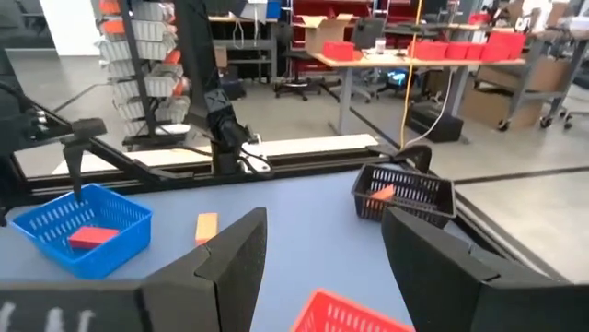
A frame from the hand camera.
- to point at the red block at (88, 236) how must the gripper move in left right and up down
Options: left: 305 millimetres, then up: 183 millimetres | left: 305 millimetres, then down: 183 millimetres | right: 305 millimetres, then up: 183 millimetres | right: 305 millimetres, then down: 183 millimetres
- left: 305 millimetres, then down: 183 millimetres
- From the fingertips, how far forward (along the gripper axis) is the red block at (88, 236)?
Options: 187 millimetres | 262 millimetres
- 262 millimetres
